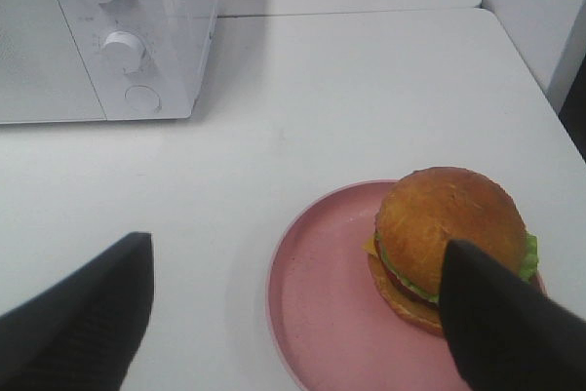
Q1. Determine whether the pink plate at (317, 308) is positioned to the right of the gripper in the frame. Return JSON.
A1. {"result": true}

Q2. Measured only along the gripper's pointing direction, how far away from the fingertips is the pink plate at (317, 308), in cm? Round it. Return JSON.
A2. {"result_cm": 20}

